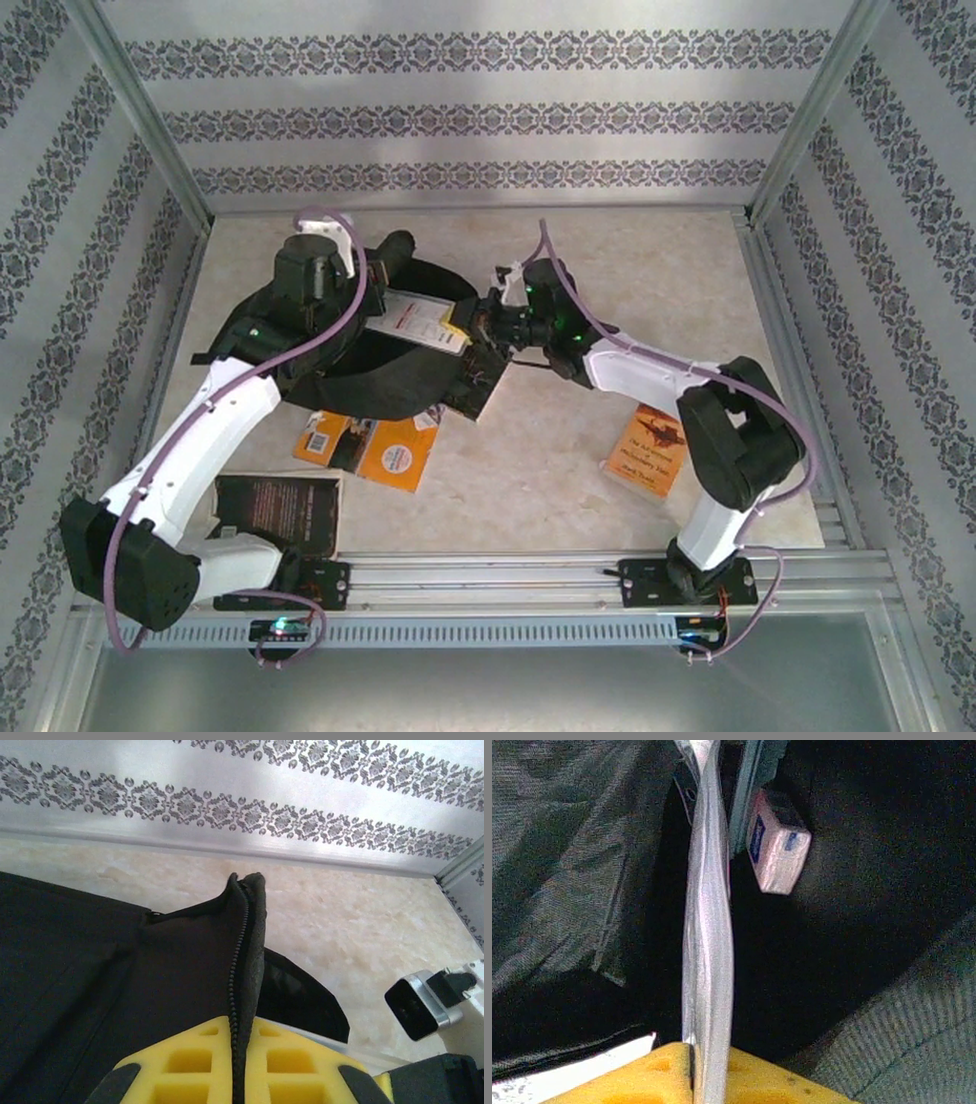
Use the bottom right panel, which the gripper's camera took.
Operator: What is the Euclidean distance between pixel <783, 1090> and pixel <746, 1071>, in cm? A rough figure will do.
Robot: 1 centimetre
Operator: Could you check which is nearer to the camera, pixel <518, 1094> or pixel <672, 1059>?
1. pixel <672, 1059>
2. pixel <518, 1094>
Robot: 1
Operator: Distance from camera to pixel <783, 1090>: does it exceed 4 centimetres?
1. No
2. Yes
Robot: 2
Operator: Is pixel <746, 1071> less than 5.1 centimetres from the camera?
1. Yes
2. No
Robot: 2
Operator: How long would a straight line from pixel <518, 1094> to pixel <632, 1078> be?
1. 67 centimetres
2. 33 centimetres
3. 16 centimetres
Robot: 1
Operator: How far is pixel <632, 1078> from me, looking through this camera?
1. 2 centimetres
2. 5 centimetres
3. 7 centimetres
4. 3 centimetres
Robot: 3
